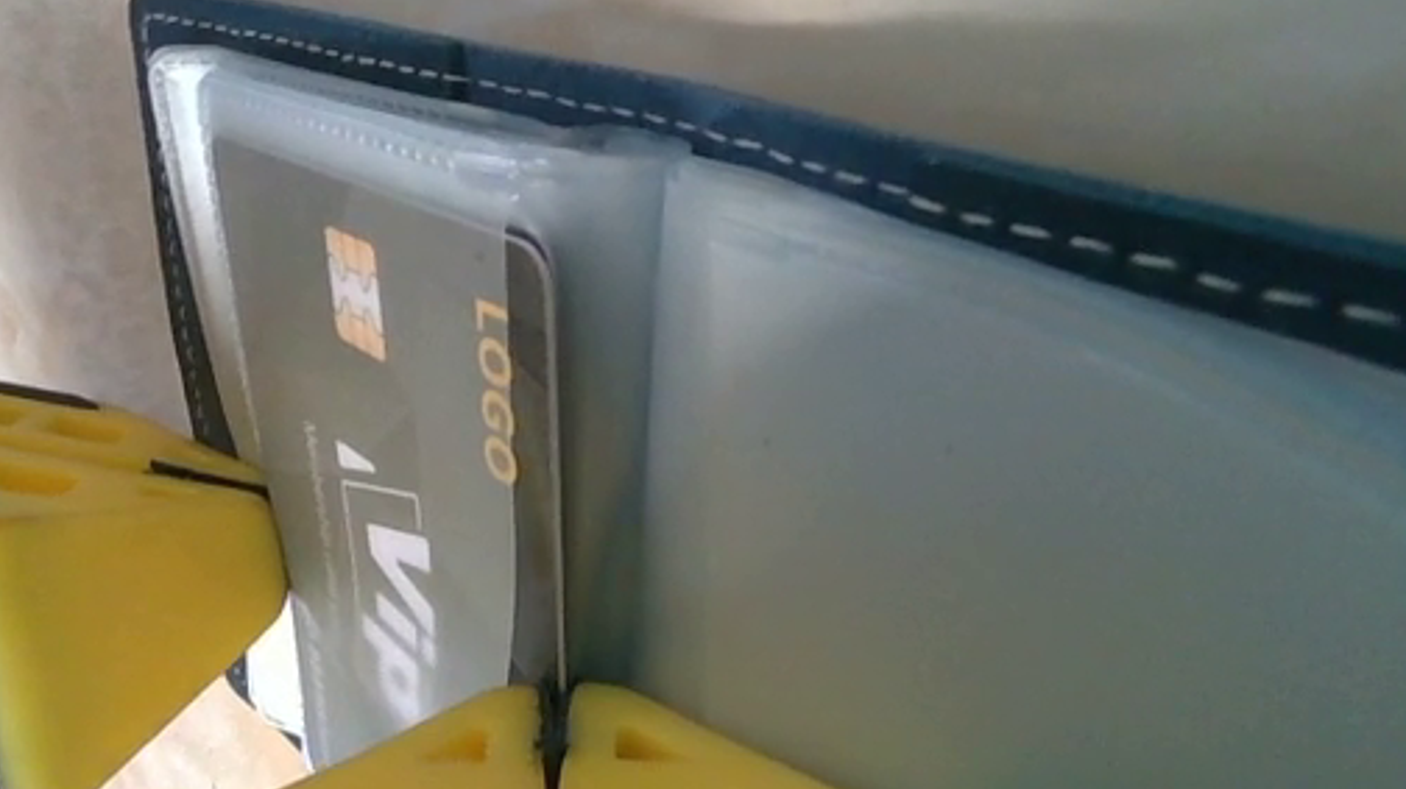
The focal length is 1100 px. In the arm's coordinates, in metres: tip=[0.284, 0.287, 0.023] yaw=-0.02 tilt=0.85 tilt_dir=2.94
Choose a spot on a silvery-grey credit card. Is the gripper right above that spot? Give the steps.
Silvery-grey credit card: at (397, 330)
Spot straight below the gripper: (655, 690)
Gap right in the picture ≈ -0.020 m
Gap up in the picture ≈ 0.034 m
Picture right, in the arm's axes = (cos(yaw), sin(yaw)) = (cos(-0.02), sin(-0.02)) = (1.000, -0.020)
Picture up, in the arm's axes = (-sin(yaw), cos(yaw)) = (0.020, 1.000)
Move = gap right × picture right + gap up × picture up = -0.020 × (1.000, -0.020) + 0.034 × (0.020, 1.000) = (-0.019, 0.034) m
Target = tip + move = (0.284, 0.287) + (-0.019, 0.034) = (0.265, 0.321) m
Distance to move = √((-0.019)² + 0.034²) = 0.039 m
Lined up (within 0.02 m)? 0.039 ≥ 0.02, so no
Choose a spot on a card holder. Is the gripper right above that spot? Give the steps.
Card holder: at (1041, 511)
Spot straight below the gripper: (655, 690)
Gap right in the picture ≈ 0.035 m
Gap up in the picture ≈ 0.036 m
Picture right, in the arm's axes = (cos(yaw), sin(yaw)) = (cos(-0.02), sin(-0.02)) = (1.000, -0.020)
Picture up, in the arm's axes = (-sin(yaw), cos(yaw)) = (0.020, 1.000)
Move = gap right × picture right + gap up × picture up = 0.035 × (1.000, -0.020) + 0.036 × (0.020, 1.000) = (0.036, 0.035) m
Target = tip + move = (0.284, 0.287) + (0.036, 0.035) = (0.320, 0.322) m
Distance to move = √(0.036² + 0.035²) = 0.050 m
Lined up (within 0.02 m)? 0.050 ≥ 0.02, so no
